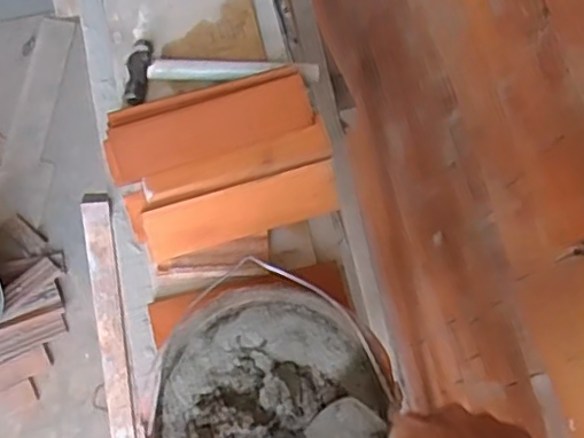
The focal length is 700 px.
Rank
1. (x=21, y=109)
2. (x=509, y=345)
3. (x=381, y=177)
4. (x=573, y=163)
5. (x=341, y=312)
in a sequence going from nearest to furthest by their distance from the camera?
(x=341, y=312) → (x=573, y=163) → (x=509, y=345) → (x=381, y=177) → (x=21, y=109)

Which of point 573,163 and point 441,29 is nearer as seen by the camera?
point 573,163

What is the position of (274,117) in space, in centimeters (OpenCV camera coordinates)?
(-2.0, -11.7, 80.5)

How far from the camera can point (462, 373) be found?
1.33 meters

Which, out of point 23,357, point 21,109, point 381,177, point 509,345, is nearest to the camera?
point 509,345

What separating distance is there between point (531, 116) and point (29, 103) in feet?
4.96

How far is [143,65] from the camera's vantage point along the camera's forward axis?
901mm

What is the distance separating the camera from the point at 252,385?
2.234 feet

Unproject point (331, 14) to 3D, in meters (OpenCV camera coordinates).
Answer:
(0.096, -0.505, 1.717)

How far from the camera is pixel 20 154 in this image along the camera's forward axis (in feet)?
6.23

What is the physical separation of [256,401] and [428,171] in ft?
2.33

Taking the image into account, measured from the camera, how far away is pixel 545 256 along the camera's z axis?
2.940 ft

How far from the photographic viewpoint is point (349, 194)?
4.673ft

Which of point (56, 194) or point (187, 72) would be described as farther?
point (56, 194)

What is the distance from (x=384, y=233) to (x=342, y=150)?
0.37 m

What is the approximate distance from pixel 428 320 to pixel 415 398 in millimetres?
240

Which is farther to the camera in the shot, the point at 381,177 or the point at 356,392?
the point at 381,177

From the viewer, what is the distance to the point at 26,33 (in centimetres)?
199.6

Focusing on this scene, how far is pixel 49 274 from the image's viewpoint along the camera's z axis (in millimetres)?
1781

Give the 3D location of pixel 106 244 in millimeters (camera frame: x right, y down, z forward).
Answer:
(-239, 33, 892)

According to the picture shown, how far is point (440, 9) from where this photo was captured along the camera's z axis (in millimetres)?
1063

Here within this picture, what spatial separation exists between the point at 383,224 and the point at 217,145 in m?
0.91

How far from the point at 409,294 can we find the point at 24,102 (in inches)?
47.02
